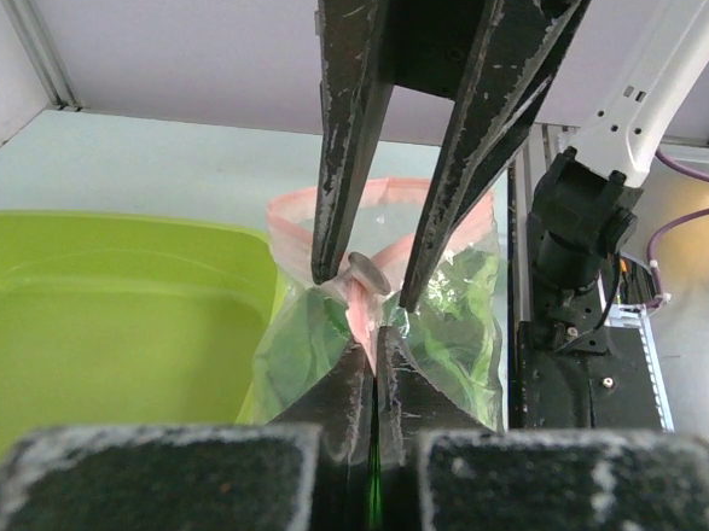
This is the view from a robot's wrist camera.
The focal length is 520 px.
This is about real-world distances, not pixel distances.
The direct distance between the spot at pixel (663,324) and the spot at pixel (612,287) works out to 6 cm.
From the lens, the spot at pixel (594,520) is about 3 cm away.
Looking at the spot at pixel (593,319) and the spot at pixel (53,164), what sits nearer the lens is the spot at pixel (593,319).
The spot at pixel (621,402) and the spot at pixel (701,385) sit about 8 cm from each other.
Judging by eye, the spot at pixel (663,324) is 50 cm from the camera.
The camera is separated from the spot at pixel (701,385) by 46 cm.
Looking through the camera, the spot at pixel (621,402) is about 44 cm away.
